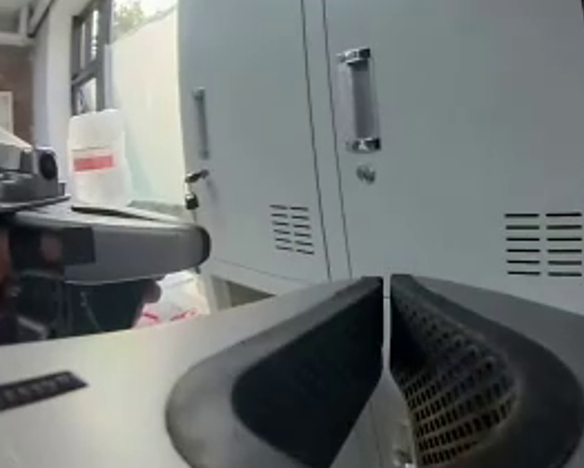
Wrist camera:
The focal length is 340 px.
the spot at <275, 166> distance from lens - 43.1cm
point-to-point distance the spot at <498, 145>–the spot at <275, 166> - 27.1cm
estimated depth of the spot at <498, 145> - 24.2cm
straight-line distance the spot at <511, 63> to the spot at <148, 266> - 29.2cm
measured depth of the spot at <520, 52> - 20.0cm
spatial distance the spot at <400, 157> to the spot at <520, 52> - 15.1cm
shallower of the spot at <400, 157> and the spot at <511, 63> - the spot at <511, 63>
